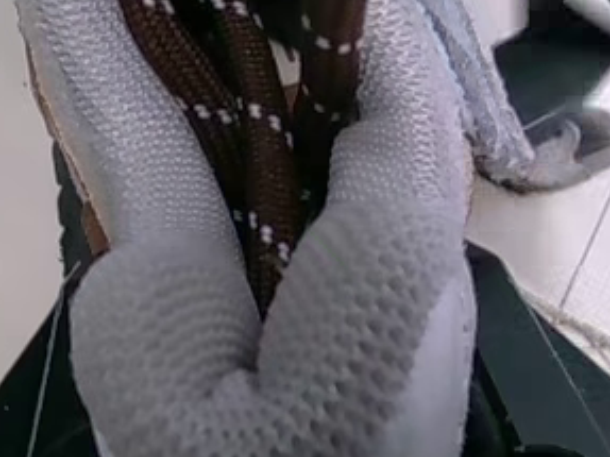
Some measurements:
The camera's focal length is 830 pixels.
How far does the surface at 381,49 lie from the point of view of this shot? 6.9 cm
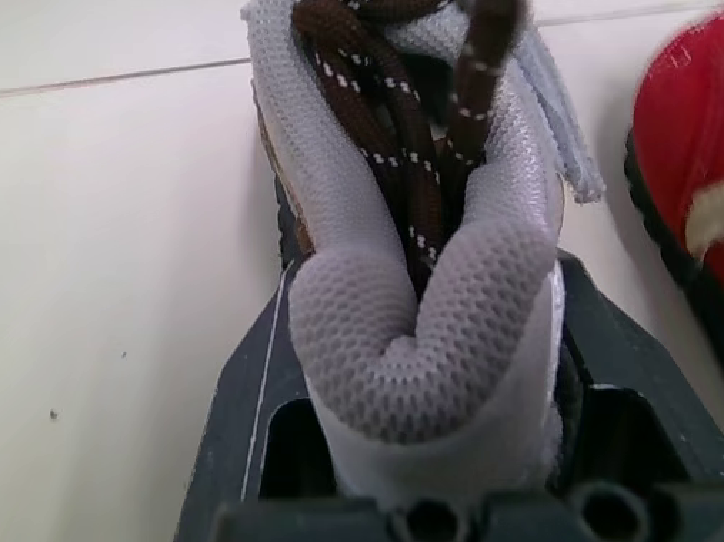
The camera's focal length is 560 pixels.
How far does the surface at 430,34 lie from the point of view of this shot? 7.5 cm
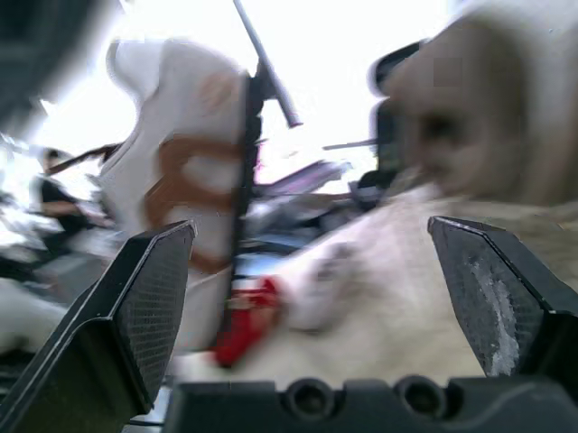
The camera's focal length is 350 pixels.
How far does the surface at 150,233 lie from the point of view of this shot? 8.7 cm
